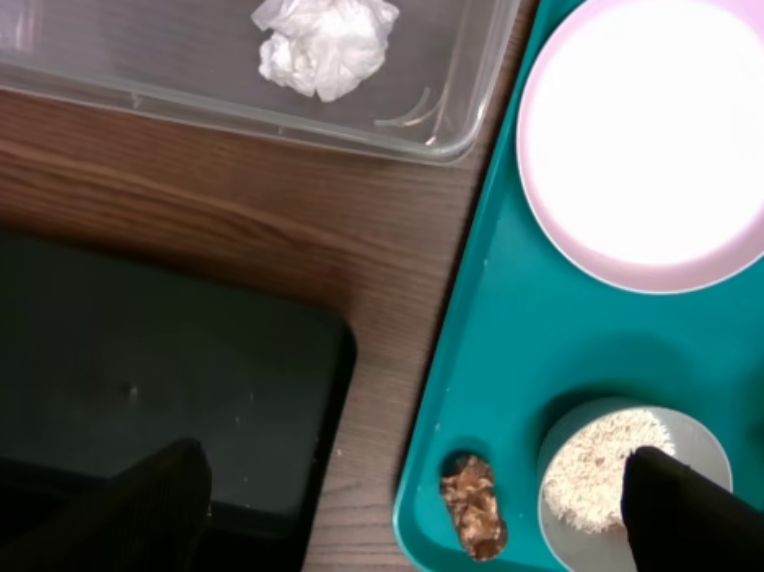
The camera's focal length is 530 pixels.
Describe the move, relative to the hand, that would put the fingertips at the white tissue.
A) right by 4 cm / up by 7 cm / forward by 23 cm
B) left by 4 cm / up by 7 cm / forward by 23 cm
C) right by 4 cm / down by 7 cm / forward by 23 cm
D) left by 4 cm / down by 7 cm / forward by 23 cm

B

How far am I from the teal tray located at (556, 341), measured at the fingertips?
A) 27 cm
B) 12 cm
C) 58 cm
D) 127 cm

A

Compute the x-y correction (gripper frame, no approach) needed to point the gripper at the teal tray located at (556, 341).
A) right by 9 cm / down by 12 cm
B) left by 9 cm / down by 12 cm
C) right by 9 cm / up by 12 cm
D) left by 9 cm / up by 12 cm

A

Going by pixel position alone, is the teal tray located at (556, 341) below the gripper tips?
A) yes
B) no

B

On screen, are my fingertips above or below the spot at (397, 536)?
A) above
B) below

A

